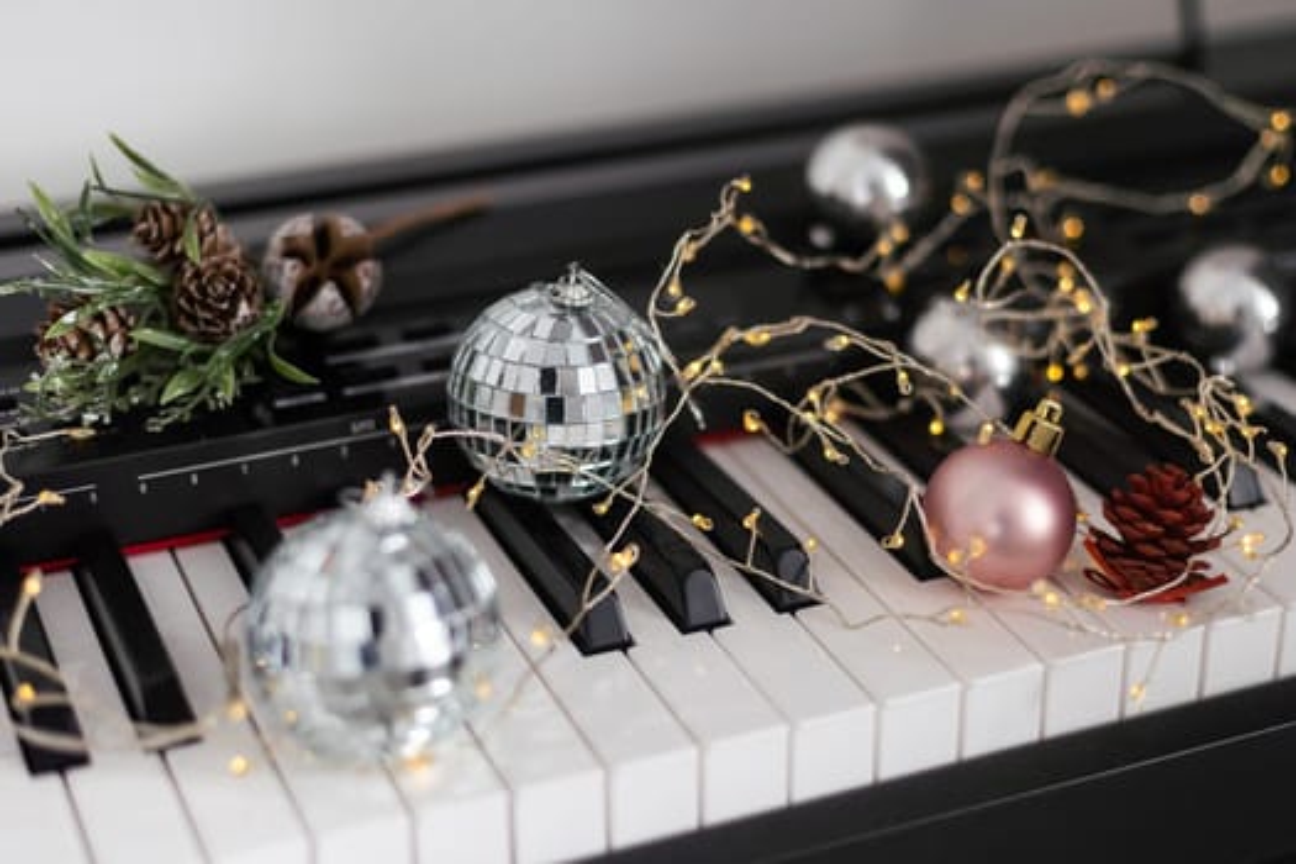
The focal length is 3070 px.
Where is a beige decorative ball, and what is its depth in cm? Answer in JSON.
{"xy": [322, 270], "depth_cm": 86.9}
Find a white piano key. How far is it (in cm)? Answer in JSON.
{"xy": [601, 707], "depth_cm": 75.9}
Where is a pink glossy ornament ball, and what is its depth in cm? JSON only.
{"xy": [1001, 514], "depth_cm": 79.3}
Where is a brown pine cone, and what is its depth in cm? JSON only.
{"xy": [1154, 536], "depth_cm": 79.6}
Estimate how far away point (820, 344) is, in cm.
89.4
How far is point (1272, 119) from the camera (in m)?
1.000
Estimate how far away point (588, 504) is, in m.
0.839
